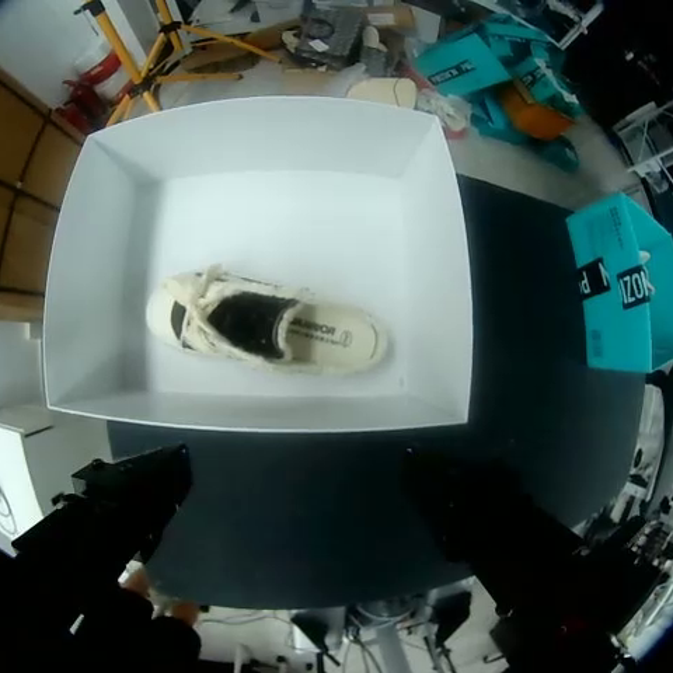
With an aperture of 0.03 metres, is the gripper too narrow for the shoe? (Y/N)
Y
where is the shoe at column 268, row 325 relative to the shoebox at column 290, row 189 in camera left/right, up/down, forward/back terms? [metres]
0.018 metres to the left, 0.181 metres down and 0.078 metres back
